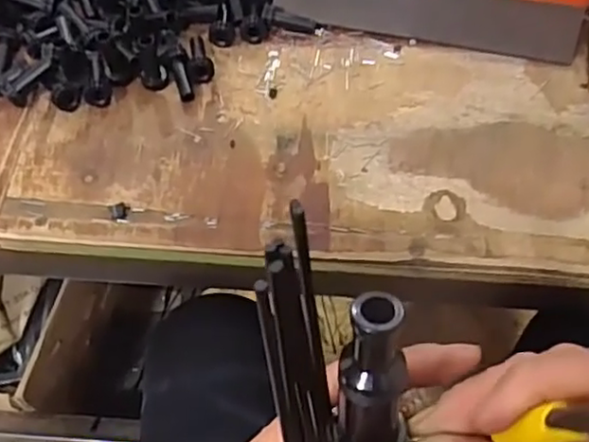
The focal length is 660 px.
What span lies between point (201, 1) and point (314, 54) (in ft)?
0.30

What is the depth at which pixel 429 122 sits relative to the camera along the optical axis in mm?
453

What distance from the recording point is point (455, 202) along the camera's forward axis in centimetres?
42.0

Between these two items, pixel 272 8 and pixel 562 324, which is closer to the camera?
pixel 272 8

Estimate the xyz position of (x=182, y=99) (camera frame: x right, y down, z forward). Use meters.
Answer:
(-0.076, -0.081, 0.462)

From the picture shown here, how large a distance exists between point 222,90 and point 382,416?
12.85 inches

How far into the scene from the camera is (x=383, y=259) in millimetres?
402

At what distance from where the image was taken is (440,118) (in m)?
0.46

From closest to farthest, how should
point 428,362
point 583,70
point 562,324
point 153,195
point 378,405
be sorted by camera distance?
point 378,405, point 428,362, point 153,195, point 583,70, point 562,324

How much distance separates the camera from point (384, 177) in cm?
43.0

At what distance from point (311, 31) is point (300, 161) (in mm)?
115

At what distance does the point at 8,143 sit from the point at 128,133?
0.08m

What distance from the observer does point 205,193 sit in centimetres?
42.4

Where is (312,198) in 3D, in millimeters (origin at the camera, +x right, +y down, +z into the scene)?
(12, -14, 421)

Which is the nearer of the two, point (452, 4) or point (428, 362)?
point (428, 362)

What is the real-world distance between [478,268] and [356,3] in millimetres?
217

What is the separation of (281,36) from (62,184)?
18.8 centimetres

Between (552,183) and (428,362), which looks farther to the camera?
(552,183)

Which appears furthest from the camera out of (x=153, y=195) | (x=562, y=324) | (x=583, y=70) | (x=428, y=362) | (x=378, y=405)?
(x=562, y=324)

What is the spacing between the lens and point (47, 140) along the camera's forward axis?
0.45 metres

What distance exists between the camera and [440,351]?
0.702 ft

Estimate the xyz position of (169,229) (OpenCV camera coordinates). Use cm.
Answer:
(-7.7, 0.6, 41.2)

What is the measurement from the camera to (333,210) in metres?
0.42
